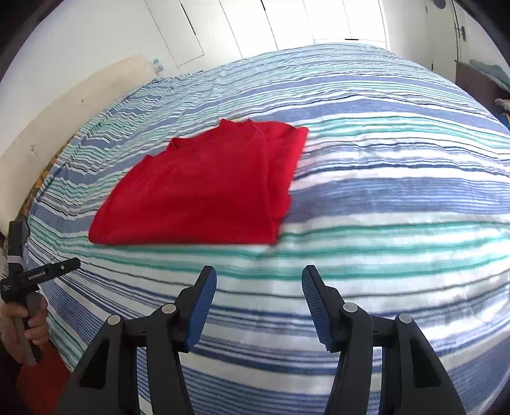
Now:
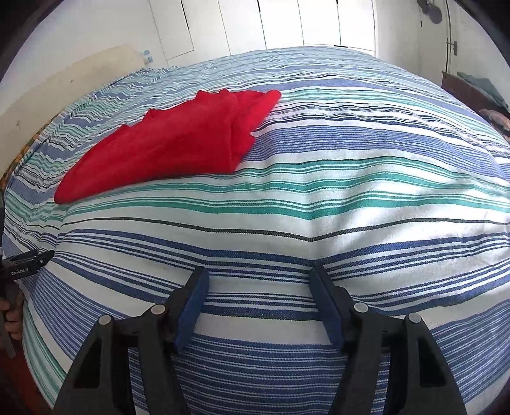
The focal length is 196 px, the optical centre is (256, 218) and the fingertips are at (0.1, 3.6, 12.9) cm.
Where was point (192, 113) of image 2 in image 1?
[220, 155]
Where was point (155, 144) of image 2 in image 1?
[189, 196]
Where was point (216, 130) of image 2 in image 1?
[253, 188]
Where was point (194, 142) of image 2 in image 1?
[231, 200]
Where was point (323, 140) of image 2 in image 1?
[355, 201]
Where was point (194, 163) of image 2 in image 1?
[234, 228]
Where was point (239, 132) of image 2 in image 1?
[275, 190]
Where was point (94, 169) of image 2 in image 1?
[128, 214]
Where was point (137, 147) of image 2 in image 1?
[170, 197]
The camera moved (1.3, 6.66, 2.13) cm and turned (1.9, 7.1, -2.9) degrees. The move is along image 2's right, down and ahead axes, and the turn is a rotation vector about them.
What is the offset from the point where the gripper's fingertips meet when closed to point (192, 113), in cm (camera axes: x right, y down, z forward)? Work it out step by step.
In image 1: (220, 155)
Lens distortion: too large to triangulate
Depth by eye ≈ 18.6 cm
Right of the camera ≈ -7.2 cm
Down from the camera ≈ -11.6 cm
From the fingertips = (right, down, depth) - fingertips = (-7.2, -11.6, 18.6) - (0.1, 3.6, 12.9) = (-7.3, -15.2, 5.7) cm
Between the fingers? no
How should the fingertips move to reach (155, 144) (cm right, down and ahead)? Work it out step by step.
In image 1: (189, 196)
Lens distortion: too large to triangulate
Depth by eye ≈ 17.7 cm
Right of the camera ≈ -10.7 cm
Down from the camera ≈ -7.8 cm
From the fingertips = (right, down, depth) - fingertips = (-10.7, -7.8, 17.7) - (0.1, 3.6, 12.9) = (-10.8, -11.4, 4.8) cm
Between the fingers? no
